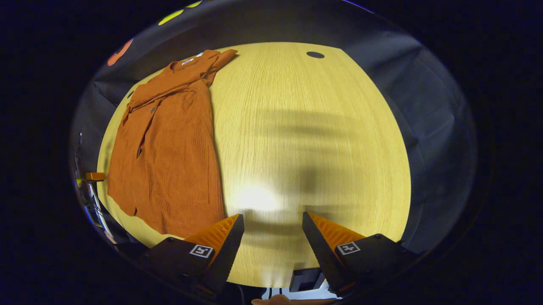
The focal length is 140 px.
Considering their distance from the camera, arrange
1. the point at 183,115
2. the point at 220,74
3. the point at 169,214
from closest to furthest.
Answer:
1. the point at 169,214
2. the point at 183,115
3. the point at 220,74

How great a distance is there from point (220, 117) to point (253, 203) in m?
0.178

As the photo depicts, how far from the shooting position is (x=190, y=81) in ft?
0.762

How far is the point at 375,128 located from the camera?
8.32 inches

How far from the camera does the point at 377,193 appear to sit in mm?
170

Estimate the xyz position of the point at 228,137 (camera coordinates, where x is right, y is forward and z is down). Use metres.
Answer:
(-0.073, 0.214, -0.034)

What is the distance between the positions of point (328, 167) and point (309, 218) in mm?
93

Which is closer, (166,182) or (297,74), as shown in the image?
(166,182)

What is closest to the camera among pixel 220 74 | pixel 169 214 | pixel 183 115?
pixel 169 214

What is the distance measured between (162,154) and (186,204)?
0.119m

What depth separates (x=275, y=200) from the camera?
0.585 ft

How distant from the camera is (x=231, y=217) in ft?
0.437

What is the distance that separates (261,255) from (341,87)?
15.96 inches

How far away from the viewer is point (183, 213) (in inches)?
6.55

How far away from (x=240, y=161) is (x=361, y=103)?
28.7 cm

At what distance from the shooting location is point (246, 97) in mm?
244

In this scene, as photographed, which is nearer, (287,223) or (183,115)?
(287,223)

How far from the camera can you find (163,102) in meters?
0.245

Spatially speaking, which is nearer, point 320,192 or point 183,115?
point 320,192

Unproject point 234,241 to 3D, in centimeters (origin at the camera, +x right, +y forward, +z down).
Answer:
(-3.5, 9.8, 9.0)

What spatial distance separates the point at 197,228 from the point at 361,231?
0.259 m

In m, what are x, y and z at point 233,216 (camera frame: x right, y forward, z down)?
(-0.044, 0.136, 0.079)

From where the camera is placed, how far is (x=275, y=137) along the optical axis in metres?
0.210
